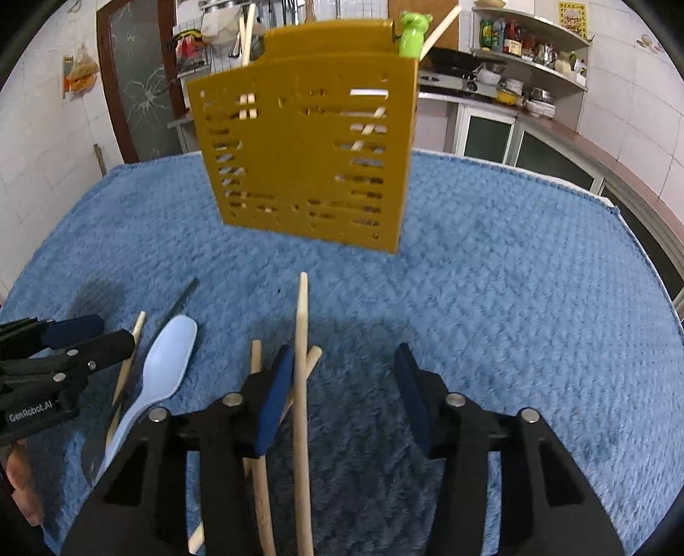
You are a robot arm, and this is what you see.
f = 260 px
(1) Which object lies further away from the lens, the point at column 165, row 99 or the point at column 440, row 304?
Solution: the point at column 165, row 99
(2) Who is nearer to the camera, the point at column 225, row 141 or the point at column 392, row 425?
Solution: the point at column 392, row 425
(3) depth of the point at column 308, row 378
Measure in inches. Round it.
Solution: 5 in
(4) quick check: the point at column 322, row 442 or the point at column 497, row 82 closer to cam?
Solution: the point at column 322, row 442
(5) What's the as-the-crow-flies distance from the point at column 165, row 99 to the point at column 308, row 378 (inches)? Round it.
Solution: 73 in
